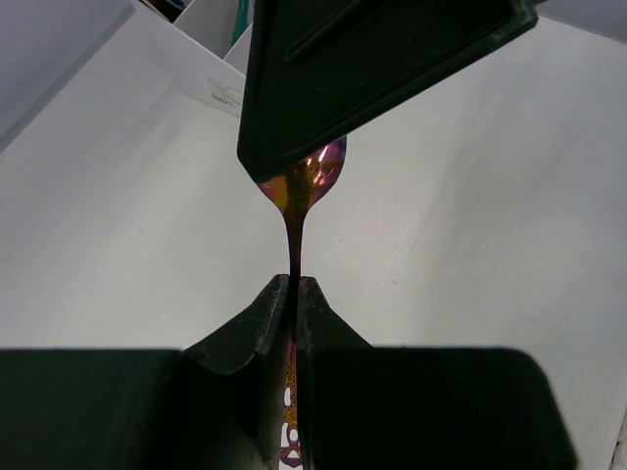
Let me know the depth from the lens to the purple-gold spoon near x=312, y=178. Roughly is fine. 0.13 metres.
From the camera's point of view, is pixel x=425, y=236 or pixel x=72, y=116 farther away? That's pixel x=72, y=116.
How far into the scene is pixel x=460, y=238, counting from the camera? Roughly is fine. Its depth is about 0.39 metres.
